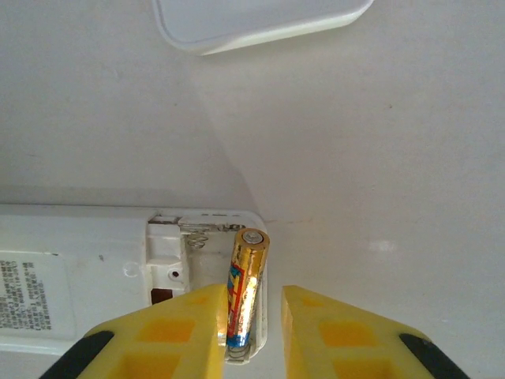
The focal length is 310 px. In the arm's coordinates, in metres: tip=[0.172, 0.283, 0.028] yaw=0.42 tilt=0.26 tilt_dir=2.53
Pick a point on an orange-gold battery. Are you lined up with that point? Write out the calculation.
Orange-gold battery: at (251, 241)
Where the gripper would land: (255, 299)
Gap right in the picture ≈ -0.002 m
Gap up in the picture ≈ 0.018 m
Picture right, in the arm's axes = (cos(yaw), sin(yaw)) = (cos(0.42), sin(0.42)) = (0.913, 0.408)
Picture up, in the arm's axes = (-sin(yaw), cos(yaw)) = (-0.408, 0.913)
Move = gap right × picture right + gap up × picture up = -0.002 × (0.913, 0.408) + 0.018 × (-0.408, 0.913) = (-0.009, 0.016) m
Target = tip + move = (0.172, 0.283) + (-0.009, 0.016) = (0.163, 0.299) m
Length of the move = √((-0.009)² + 0.016²) = 0.018 m
Lined up (within 0.02 m)? 0.018 < 0.02, so yes
